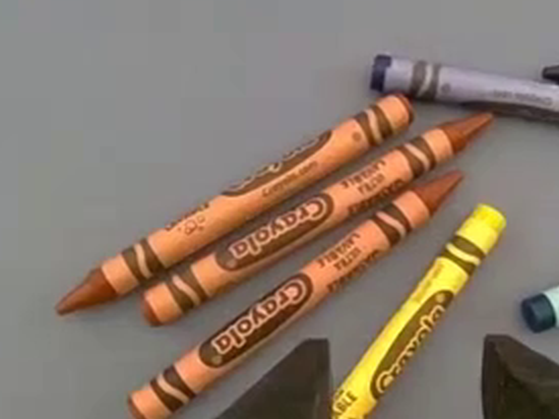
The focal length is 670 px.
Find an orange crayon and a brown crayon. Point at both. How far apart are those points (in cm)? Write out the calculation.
Orange crayon: at (273, 238), depth ≈ 14.9 cm
Brown crayon: at (336, 147), depth ≈ 15.3 cm
Offset across the image ≈ 2.5 cm
Depth offset = 15.3 - 14.9 = 0.4 cm
Total distance = sqrt(offset across the image^2 + depth offset^2) = sqrt(2.5^2 + 0.4^2) = 2.5 cm
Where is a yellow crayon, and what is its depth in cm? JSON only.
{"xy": [417, 316], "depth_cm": 14.8}
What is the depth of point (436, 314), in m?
0.149
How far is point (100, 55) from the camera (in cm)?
15.8
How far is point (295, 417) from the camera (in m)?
0.077
